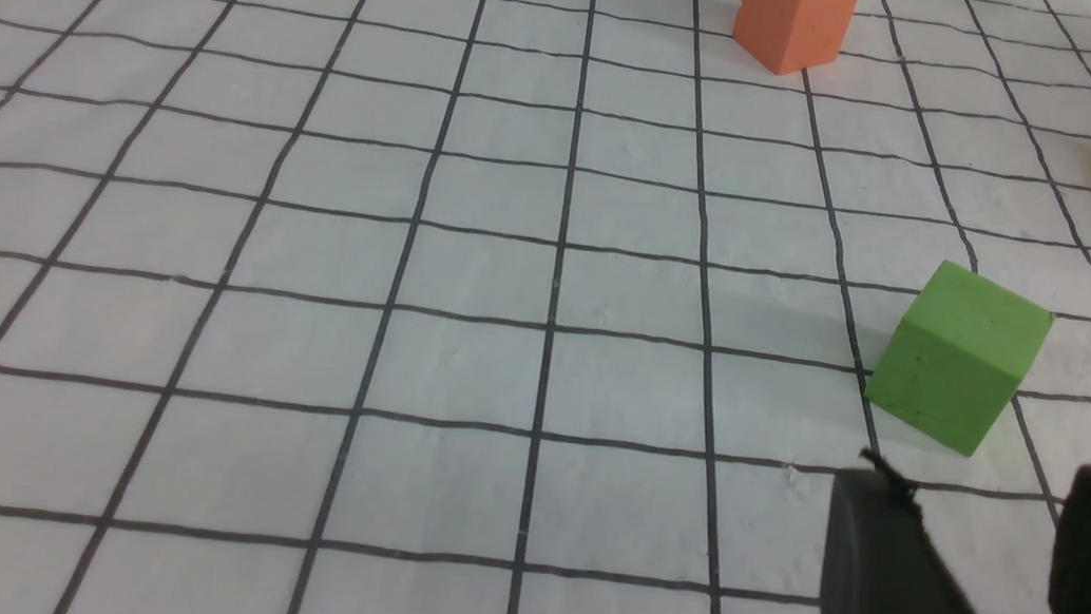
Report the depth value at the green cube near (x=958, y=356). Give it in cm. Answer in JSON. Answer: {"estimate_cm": 26.6}
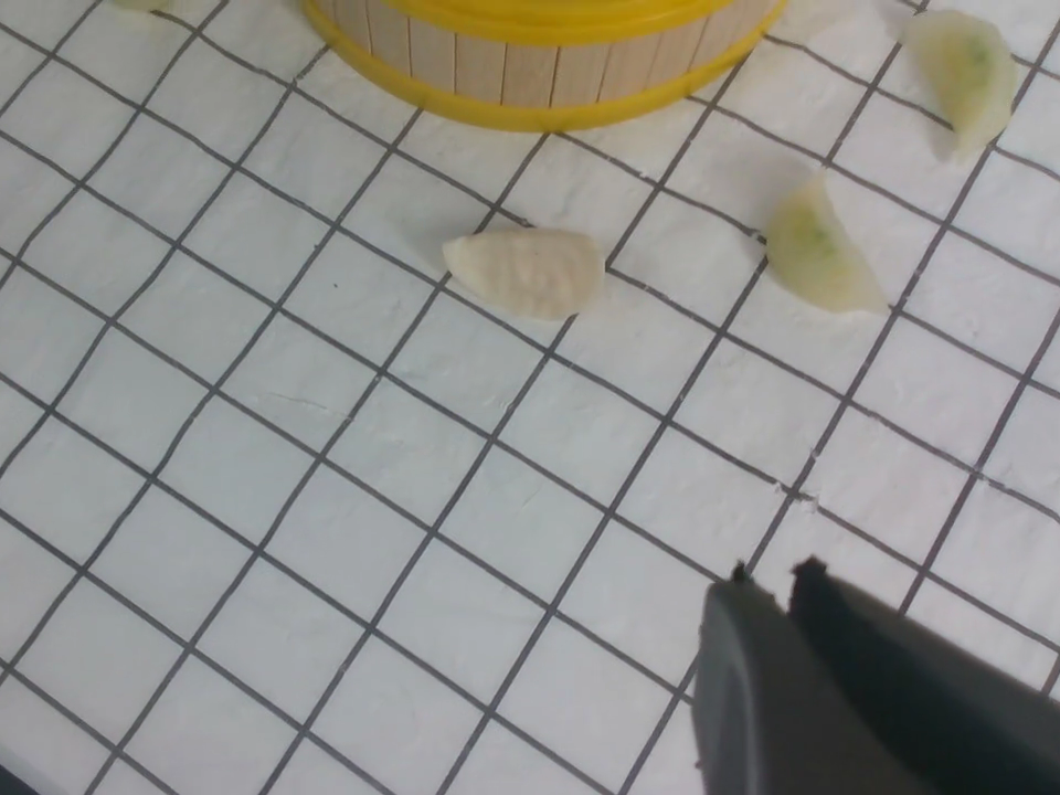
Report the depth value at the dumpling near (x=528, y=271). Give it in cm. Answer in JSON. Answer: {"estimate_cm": 35.8}
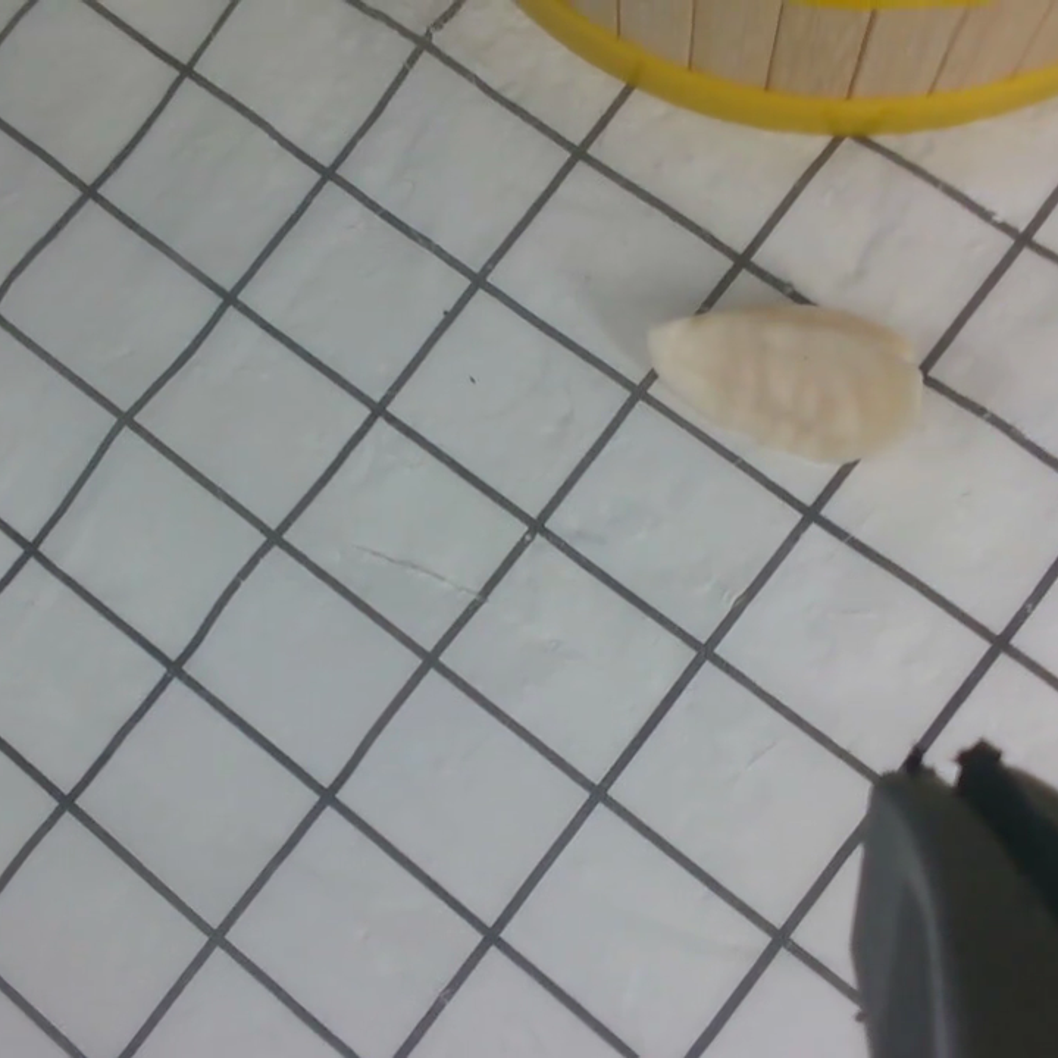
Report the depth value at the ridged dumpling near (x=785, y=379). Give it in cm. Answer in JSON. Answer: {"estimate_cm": 29.2}
